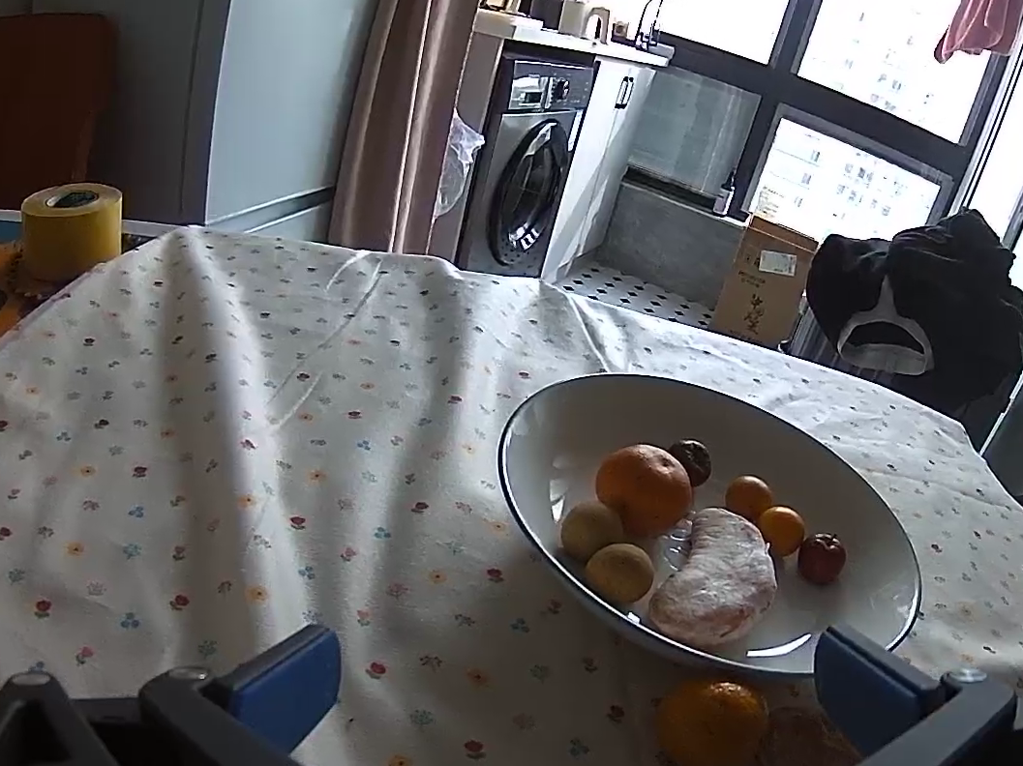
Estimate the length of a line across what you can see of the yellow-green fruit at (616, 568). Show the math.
Physical size ≈ 2.6 cm
Edges: (598, 550), (643, 595)
Size in pixels = √((643 − 598)² + (595 − 550)²) = 64 px
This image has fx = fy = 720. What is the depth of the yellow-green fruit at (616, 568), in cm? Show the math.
Depth = focal length × physical size ÷ size in pixels = 720 × 2.6 ÷ 64 = 29.2 cm
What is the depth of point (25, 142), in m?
0.725
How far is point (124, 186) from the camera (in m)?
0.878
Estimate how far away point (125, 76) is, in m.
0.798
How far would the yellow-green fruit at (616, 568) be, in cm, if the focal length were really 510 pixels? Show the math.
Depth = focal length × physical size ÷ size in pixels = 510 × 2.6 ÷ 64 = 20.7 cm
